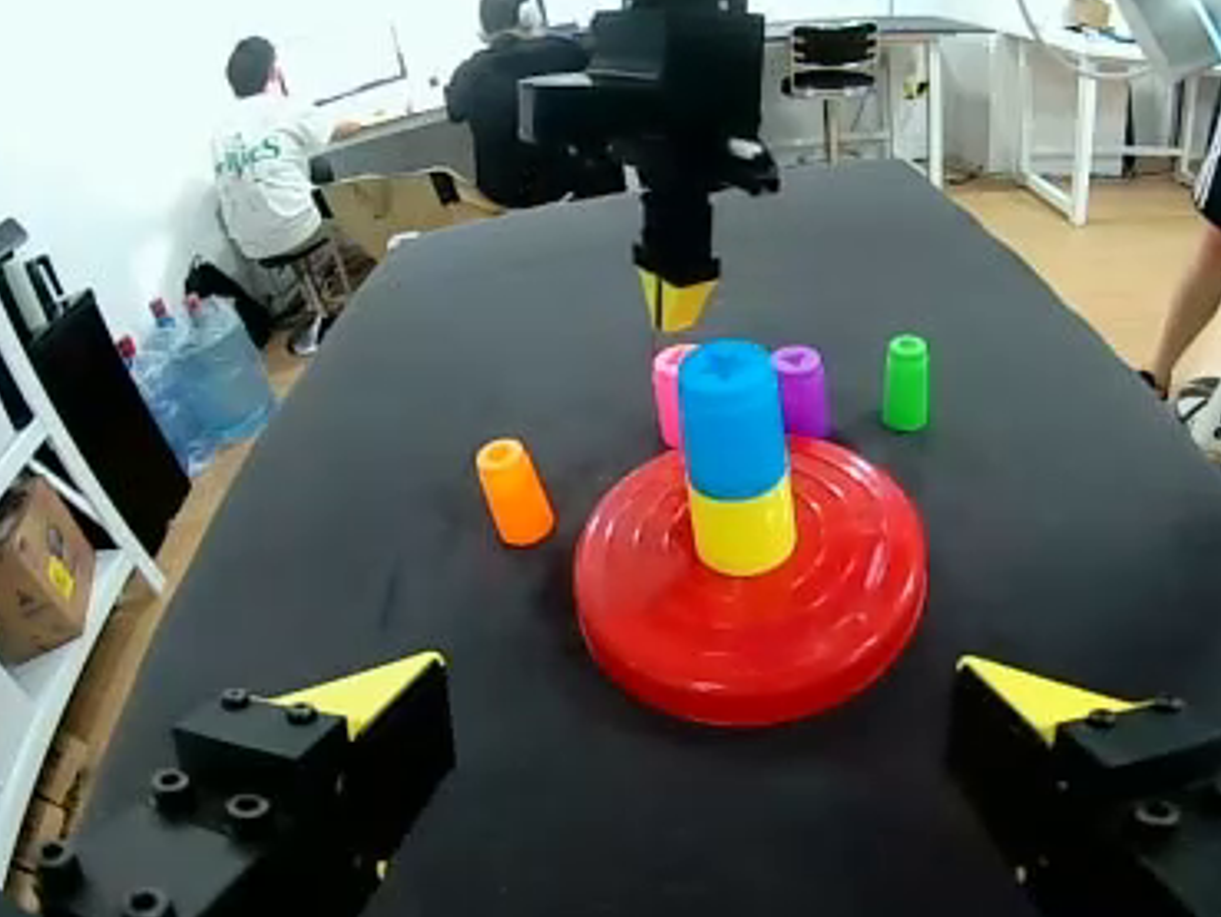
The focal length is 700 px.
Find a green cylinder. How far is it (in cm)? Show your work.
Location: (904, 355)
Edges: (906, 336), (906, 432)
Size in pixels = 432 - 336 = 96 px
Real size ≈ 5.8 cm
Depth = focal length * real size / size in pixels = 700 * 5.8 / 96 = 42.3 cm
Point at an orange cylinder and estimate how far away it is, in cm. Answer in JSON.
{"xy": [521, 511], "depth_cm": 36.6}
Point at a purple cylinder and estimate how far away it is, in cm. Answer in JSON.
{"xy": [802, 379], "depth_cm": 38.6}
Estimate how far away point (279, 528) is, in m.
0.405
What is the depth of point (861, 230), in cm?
67.6
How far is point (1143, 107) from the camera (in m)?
2.765
